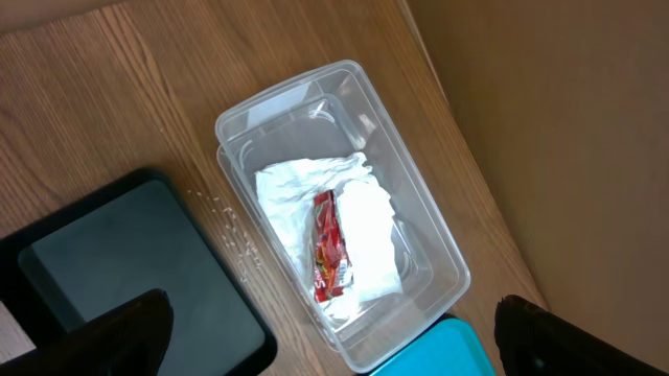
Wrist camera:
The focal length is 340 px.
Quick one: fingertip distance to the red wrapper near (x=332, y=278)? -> 12.7 inches
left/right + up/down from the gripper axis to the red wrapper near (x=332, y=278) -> left 0.1 inches, down 8.1 inches
